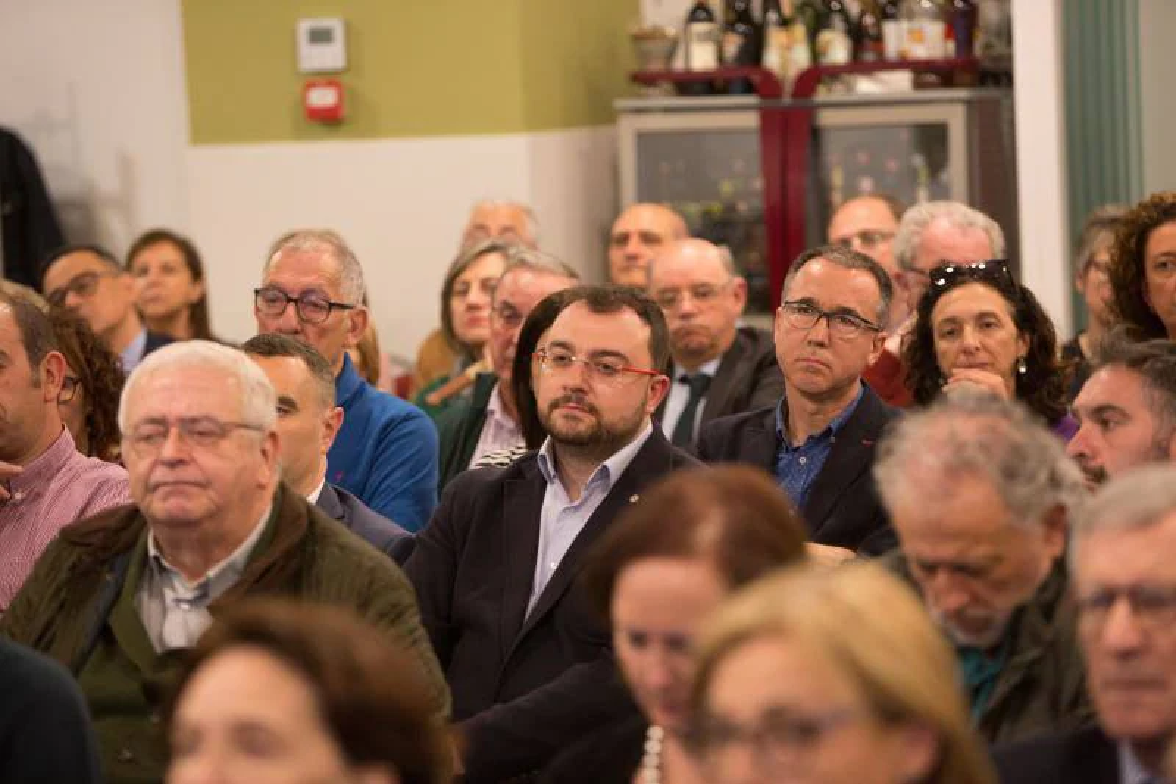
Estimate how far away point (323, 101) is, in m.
11.938
